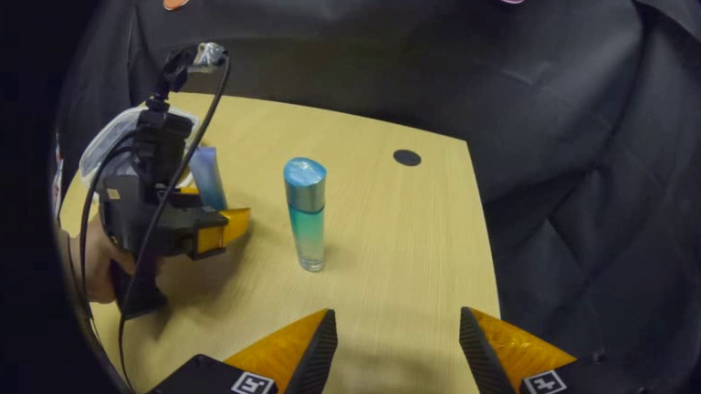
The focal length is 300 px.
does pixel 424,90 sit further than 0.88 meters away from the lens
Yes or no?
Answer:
no
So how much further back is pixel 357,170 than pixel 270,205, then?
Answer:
about 0.097 meters
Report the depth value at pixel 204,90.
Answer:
about 0.770 meters
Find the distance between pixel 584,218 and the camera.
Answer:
about 0.637 meters
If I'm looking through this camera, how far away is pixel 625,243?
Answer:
about 0.481 meters
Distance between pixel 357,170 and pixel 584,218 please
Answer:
about 0.641 meters
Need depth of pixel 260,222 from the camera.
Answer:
about 0.412 meters
